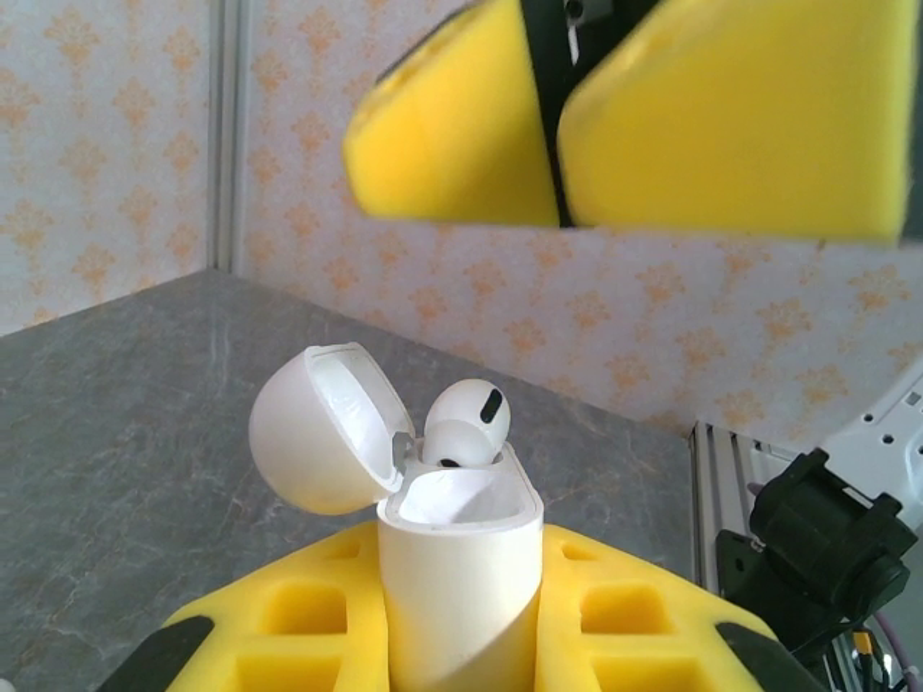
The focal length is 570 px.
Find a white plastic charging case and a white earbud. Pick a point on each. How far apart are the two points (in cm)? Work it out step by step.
White plastic charging case: at (332, 424), depth: about 6.4 cm
White earbud: at (466, 428), depth: about 8.7 cm
Gap across the image: about 1.6 cm
Depth gap = 8.7 - 6.4 = 2.3 cm
Total distance = sqrt(gap across the image^2 + depth gap^2) = sqrt(1.6^2 + 2.3^2) = 2.8 cm
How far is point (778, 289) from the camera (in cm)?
63.5
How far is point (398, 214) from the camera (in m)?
0.117
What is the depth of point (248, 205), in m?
0.838
